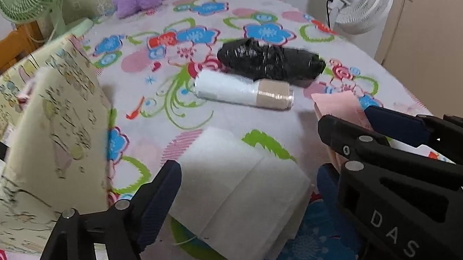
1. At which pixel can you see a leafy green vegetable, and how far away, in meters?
not in frame
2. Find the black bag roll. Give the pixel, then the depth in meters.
[269, 63], 0.21 m
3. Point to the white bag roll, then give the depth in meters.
[242, 93], 0.19 m
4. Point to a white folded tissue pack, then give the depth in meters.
[242, 196], 0.12 m
